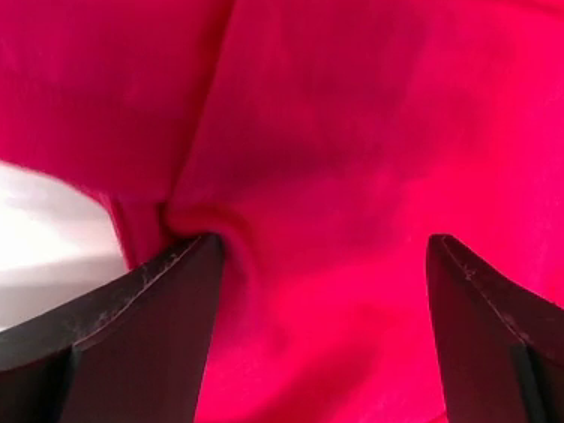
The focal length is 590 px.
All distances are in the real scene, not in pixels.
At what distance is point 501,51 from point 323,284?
0.077 meters

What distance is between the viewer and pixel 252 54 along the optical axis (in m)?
0.125

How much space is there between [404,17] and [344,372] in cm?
10.9

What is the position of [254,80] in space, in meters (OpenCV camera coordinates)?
(-0.006, -0.029, 0.128)

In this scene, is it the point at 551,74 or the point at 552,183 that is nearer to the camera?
the point at 551,74

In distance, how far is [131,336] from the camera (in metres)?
0.093

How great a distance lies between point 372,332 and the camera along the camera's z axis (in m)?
0.179

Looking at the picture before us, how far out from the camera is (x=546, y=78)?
0.468ft

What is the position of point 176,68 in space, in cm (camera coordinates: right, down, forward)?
(-2.2, -3.0, 12.4)

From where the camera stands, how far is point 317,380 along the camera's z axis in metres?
0.184

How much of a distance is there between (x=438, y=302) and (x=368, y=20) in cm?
6.5

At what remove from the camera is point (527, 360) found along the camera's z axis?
72 mm

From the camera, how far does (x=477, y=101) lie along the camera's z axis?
0.142m

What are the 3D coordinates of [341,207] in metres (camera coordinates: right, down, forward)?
(0.016, -0.001, 0.152)

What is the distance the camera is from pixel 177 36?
0.396 feet

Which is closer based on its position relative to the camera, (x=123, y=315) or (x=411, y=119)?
(x=123, y=315)

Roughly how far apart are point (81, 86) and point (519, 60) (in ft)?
0.333

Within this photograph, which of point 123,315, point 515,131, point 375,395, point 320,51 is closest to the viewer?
point 123,315

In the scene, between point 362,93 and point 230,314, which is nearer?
point 362,93

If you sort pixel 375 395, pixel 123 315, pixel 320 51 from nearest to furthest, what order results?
pixel 123 315 → pixel 320 51 → pixel 375 395

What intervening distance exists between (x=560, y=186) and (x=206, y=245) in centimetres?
10.3

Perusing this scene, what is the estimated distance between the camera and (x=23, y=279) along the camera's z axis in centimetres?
16.0

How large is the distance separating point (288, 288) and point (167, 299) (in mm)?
54
